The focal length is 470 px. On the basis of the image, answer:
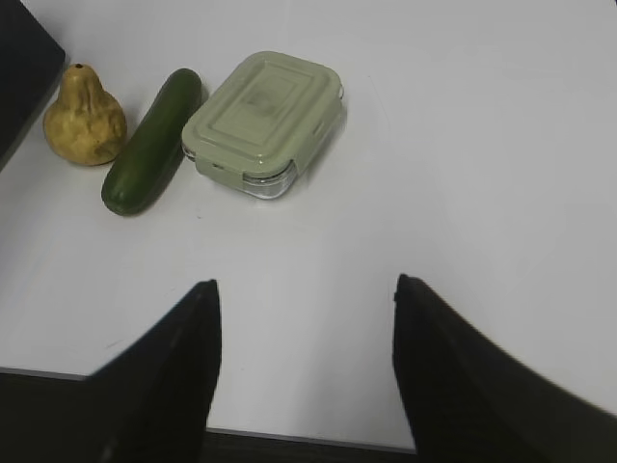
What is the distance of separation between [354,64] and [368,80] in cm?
3.2

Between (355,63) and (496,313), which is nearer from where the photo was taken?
(496,313)

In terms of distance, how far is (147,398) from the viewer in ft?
0.23

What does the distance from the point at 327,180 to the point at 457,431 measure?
0.36 m

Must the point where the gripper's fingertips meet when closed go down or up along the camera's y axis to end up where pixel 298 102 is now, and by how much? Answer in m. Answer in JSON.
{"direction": "up", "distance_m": 0.121}

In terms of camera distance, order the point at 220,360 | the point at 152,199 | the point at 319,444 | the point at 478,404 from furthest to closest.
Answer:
the point at 152,199, the point at 319,444, the point at 220,360, the point at 478,404

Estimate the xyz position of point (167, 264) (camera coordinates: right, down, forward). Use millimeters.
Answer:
(-118, 42, 390)

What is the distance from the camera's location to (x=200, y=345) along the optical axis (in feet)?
0.33

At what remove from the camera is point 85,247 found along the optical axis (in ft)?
1.32

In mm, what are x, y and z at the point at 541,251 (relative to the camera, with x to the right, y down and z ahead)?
(188, 30, 388)

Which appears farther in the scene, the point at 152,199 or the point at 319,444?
the point at 152,199

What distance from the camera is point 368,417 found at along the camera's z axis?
0.32 meters

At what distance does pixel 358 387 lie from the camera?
0.33 meters

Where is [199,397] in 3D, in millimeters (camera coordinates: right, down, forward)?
(-23, 39, 100)

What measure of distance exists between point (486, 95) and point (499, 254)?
18.9cm

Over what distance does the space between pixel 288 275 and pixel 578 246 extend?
0.781 ft

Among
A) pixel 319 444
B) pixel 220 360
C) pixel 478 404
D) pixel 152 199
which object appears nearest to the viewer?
pixel 478 404

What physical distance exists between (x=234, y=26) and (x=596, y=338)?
1.617ft

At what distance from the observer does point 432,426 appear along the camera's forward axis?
93 millimetres

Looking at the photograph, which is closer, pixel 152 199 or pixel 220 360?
pixel 220 360

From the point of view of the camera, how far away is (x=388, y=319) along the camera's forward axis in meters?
0.36

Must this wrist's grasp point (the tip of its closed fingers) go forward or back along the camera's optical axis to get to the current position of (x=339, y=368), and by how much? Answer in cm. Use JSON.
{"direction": "forward", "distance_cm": 21.6}

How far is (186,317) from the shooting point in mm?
97

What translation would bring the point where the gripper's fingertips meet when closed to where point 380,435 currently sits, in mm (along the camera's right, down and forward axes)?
(47, 120, 191)

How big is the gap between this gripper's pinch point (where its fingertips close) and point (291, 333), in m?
0.24

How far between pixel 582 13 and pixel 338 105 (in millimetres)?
360

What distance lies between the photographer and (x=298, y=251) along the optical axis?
1.291 ft
